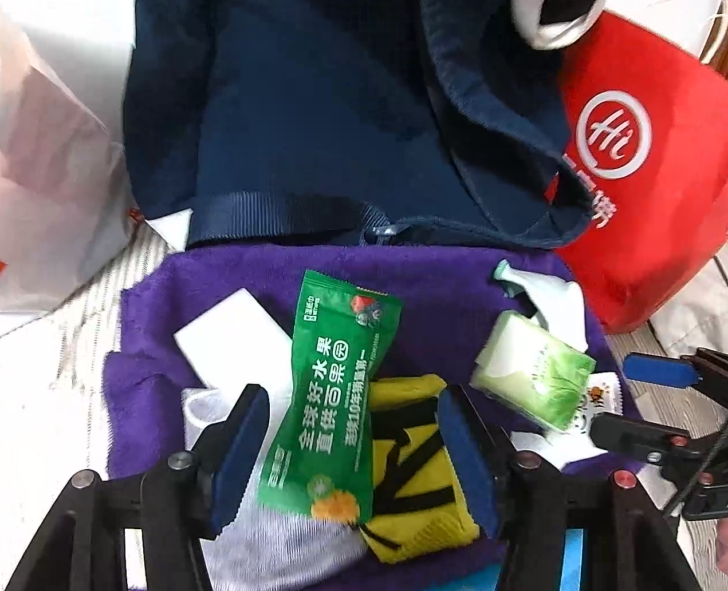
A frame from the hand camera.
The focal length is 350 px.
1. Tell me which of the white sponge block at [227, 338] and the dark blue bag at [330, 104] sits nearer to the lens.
the white sponge block
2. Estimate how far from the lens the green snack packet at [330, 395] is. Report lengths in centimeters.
16.4 centimeters
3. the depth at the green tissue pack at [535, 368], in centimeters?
19.7 centimeters
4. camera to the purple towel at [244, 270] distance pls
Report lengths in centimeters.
21.2 centimeters
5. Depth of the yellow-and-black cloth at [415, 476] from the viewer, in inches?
6.7 inches
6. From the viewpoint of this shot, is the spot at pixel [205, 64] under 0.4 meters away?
yep
